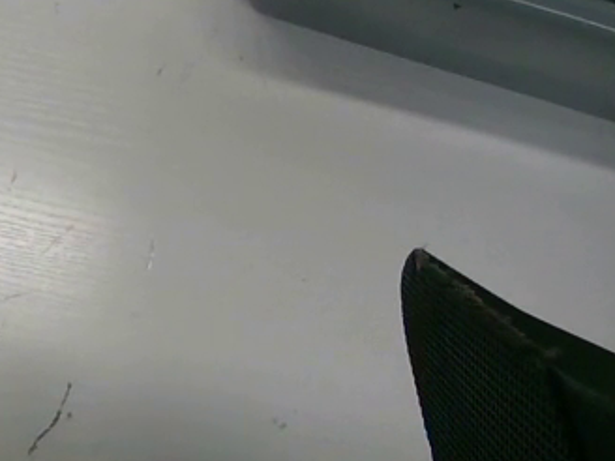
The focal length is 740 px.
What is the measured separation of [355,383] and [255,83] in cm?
18.4

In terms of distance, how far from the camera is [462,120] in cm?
48.1

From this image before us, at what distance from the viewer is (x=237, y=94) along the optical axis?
430 millimetres

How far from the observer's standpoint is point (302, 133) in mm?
442

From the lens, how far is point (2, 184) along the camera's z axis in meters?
0.379

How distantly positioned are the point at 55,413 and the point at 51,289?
64 millimetres

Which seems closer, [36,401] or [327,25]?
[36,401]

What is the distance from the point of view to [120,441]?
1.274 feet

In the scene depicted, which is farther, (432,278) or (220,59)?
(220,59)

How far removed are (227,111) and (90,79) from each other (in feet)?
0.266

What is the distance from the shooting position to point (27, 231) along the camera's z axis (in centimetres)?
38.1

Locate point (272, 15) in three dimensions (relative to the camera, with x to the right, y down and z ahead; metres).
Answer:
(-0.021, -0.130, 0.439)

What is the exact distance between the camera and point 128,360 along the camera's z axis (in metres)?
0.394

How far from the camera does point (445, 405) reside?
125mm

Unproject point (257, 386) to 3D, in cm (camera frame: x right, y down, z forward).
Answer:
(-2.9, 8.7, 41.8)

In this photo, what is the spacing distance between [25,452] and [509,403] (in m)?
0.334

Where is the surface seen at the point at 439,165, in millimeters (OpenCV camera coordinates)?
(81, -41, 472)

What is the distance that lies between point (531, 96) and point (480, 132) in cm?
4.7

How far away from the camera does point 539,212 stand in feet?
1.620

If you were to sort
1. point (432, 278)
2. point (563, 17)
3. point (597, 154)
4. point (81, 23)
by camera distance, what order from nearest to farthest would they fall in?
point (432, 278)
point (563, 17)
point (81, 23)
point (597, 154)

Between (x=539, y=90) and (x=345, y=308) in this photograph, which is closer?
(x=345, y=308)

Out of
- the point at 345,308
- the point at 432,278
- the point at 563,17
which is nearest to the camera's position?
the point at 432,278

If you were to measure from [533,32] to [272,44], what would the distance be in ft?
0.495
